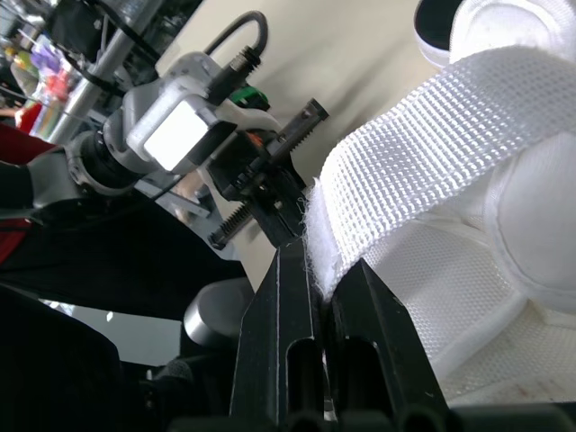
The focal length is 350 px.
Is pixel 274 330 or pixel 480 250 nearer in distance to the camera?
pixel 274 330

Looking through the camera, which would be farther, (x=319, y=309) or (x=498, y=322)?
(x=498, y=322)

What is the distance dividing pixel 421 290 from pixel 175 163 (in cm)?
13.7

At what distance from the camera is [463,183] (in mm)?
63

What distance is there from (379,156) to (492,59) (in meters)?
0.03

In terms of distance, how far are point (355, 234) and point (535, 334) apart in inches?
3.70

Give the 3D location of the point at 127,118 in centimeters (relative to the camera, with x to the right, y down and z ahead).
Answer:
(-13.0, -7.8, 27.5)

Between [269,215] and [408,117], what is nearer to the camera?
[408,117]

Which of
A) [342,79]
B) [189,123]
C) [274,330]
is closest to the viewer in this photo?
[274,330]

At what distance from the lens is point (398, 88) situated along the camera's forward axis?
0.845 feet

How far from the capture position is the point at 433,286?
0.13 metres

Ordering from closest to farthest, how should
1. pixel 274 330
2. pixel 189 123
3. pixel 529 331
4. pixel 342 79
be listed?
pixel 274 330 < pixel 529 331 < pixel 189 123 < pixel 342 79

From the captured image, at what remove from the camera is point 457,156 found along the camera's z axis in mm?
64

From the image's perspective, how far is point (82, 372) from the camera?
27.2cm

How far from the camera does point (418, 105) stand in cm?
7.1

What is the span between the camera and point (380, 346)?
0.199ft

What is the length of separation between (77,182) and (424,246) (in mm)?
305

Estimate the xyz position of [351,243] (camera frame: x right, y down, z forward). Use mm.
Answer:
(12, 5, 68)

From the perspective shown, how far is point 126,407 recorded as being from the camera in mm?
290

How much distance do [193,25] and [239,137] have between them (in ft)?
1.64

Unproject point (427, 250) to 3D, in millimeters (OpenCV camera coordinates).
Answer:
(54, 13, 137)

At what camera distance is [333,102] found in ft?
0.98

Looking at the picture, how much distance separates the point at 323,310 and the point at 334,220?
0.02 meters
